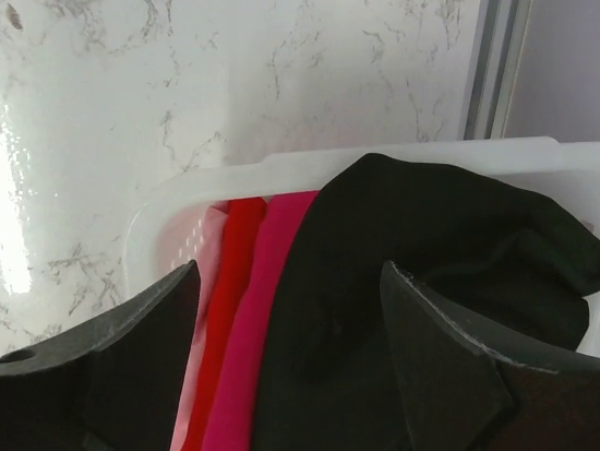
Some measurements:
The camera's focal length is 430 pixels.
<question>Which of these two is further from the camera: the point at <115, 321>, the white basket at pixel <274, 170>?</question>
<answer>The white basket at pixel <274, 170>.</answer>
<question>For the log: distance between the white basket at pixel <274, 170> and the metal rail at pixel <498, 39>?</question>
<answer>22.6 cm.</answer>
<question>What's the camera depth reading for the crumpled black t-shirt at pixel <438, 247>?</question>
<answer>20.5 cm.</answer>
<question>Tell me how far it is between the crumpled black t-shirt at pixel <438, 247> and the magenta-pink t-shirt at pixel <263, 323>.</question>
<answer>9.0 cm.</answer>
<question>Which is closer to the camera if you compare the magenta-pink t-shirt at pixel <263, 323> and the metal rail at pixel <498, 39>?</question>
<answer>The magenta-pink t-shirt.</answer>
<question>Compute the depth of the point at <419, 286> in camera coordinates.</question>
<answer>12.0 cm.</answer>
<question>whats closer to the camera the point at <315, 293> or the point at <36, 177></question>
<answer>The point at <315, 293>.</answer>
<question>Measure the straight-line distance from the point at <418, 308> to the point at <171, 274>.</question>
<answer>7.4 cm.</answer>
